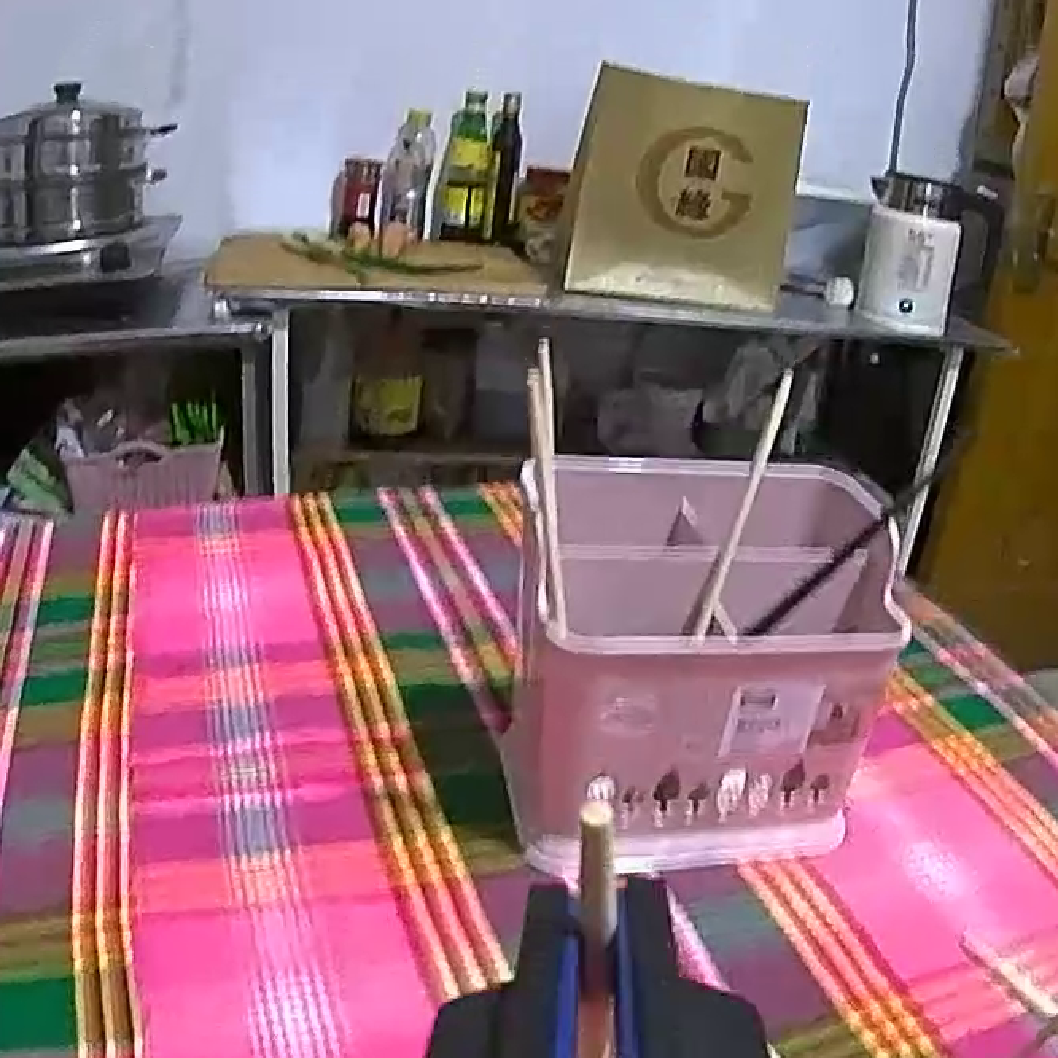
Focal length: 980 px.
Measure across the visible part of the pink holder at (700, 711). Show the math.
Physical size ≈ 17.6 cm
Edge pixels: (688, 866), (726, 461)
Size in pixels = √((726 - 688)² + (866 - 461)²) = 407 px
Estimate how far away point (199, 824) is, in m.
0.387
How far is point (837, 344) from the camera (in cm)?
179.2
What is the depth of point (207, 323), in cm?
107.9
